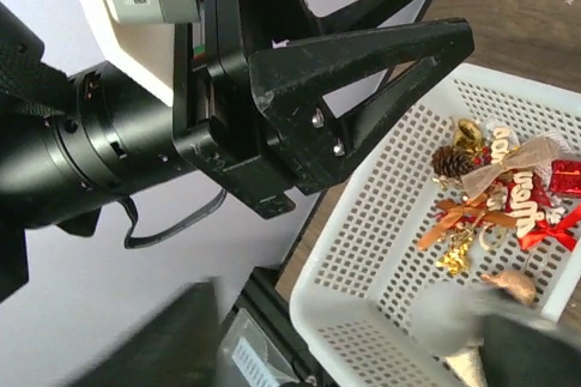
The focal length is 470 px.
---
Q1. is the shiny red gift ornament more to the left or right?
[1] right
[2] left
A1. [1]

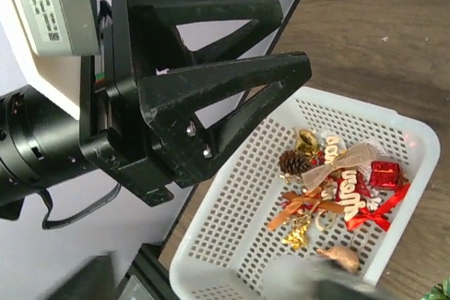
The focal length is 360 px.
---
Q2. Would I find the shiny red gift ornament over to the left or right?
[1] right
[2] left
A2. [1]

